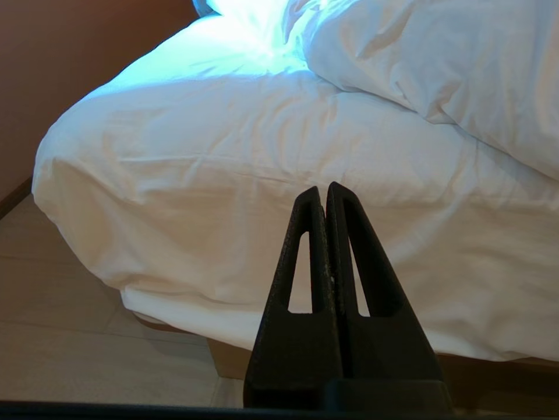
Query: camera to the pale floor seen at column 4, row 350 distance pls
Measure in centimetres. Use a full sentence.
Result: The pale floor seen at column 4, row 350 sits 89.7 centimetres from the camera.
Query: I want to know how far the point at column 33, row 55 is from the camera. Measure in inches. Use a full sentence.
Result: The point at column 33, row 55 is at a depth of 54.1 inches.
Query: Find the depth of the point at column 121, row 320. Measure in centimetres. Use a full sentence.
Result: The point at column 121, row 320 sits 93.0 centimetres from the camera.
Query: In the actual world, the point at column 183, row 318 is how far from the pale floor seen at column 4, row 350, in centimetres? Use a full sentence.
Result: The Euclidean distance from the point at column 183, row 318 to the pale floor seen at column 4, row 350 measures 64.3 centimetres.
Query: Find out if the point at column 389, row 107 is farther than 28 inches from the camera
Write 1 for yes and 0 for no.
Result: 0
